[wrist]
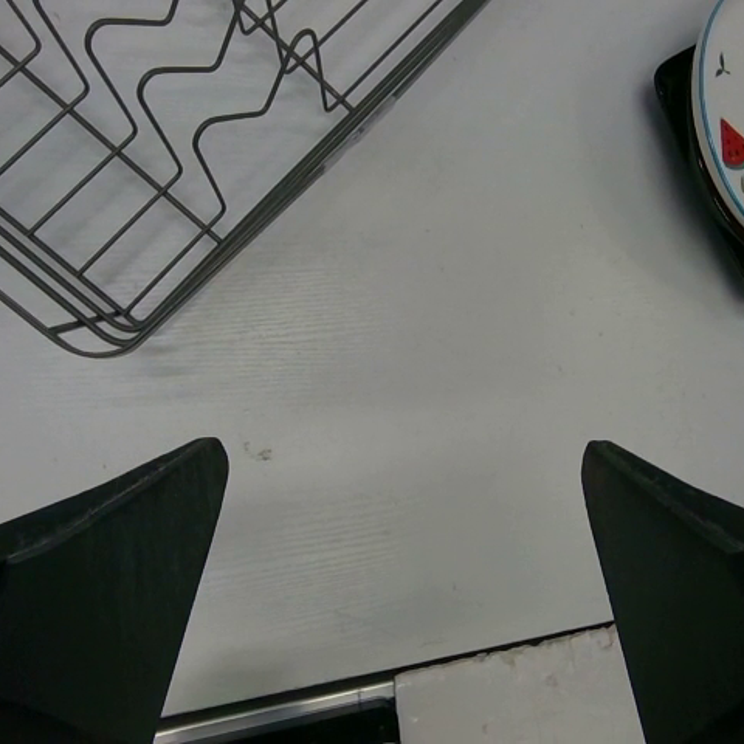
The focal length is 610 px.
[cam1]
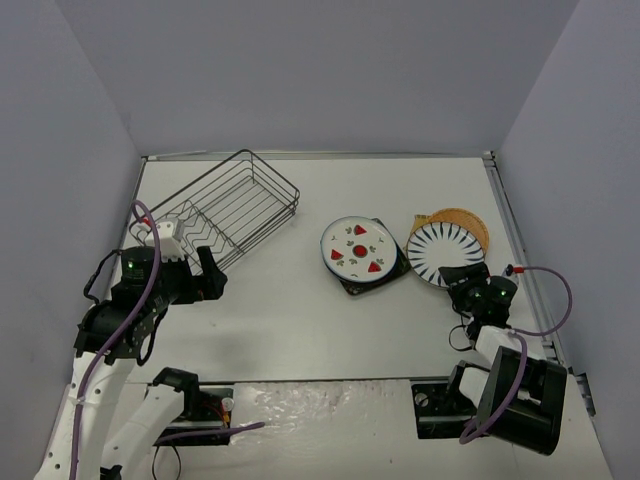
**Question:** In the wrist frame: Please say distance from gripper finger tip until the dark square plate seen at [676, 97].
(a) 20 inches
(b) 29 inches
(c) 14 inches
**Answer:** c

